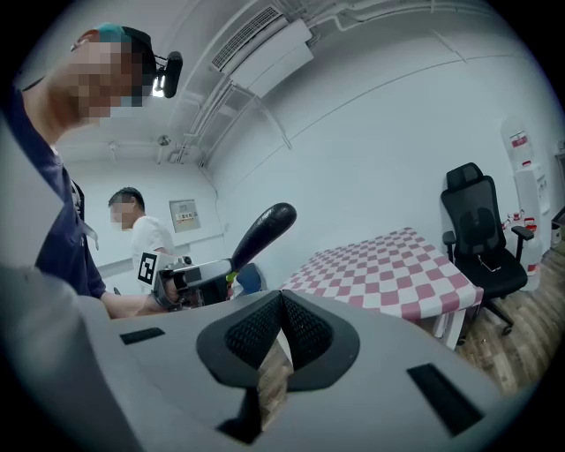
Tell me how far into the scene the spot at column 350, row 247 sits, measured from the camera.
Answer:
Around 105.2 cm.
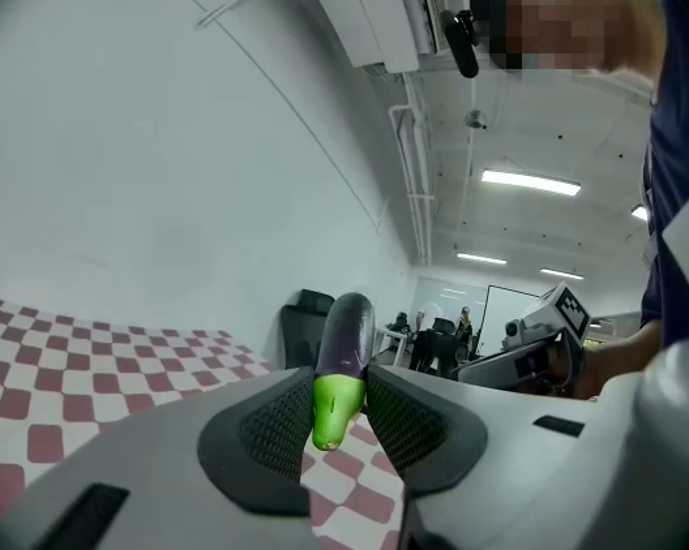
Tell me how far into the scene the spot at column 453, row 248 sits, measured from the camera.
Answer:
Around 386.3 cm.
